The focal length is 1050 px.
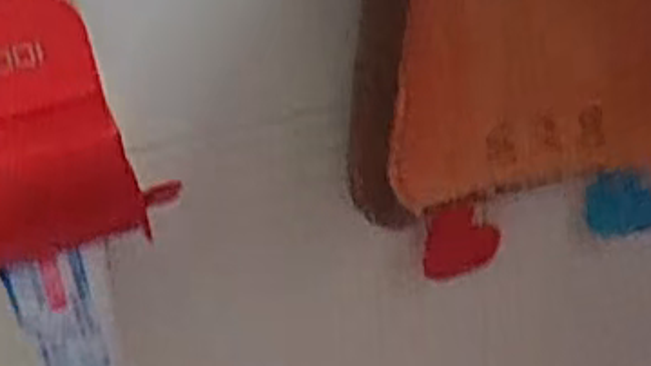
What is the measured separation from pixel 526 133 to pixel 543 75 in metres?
0.021

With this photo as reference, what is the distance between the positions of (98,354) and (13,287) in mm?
32

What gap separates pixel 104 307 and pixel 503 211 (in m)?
0.155

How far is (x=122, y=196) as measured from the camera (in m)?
0.293

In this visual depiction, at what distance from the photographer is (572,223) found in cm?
40.7

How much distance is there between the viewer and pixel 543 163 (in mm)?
376

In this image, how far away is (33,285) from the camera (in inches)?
11.67

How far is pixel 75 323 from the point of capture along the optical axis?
0.989 ft

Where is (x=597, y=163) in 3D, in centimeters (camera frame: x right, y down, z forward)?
(9.9, -0.7, 38.7)

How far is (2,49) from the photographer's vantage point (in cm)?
27.6

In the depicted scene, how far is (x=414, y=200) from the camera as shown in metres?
0.344

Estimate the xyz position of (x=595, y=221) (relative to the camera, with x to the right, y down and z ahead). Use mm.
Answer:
(104, 15, 405)

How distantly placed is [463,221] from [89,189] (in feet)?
0.449

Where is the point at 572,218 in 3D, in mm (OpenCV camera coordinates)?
(94, 14, 404)

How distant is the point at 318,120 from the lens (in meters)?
0.344

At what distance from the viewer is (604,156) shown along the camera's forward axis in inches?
15.17
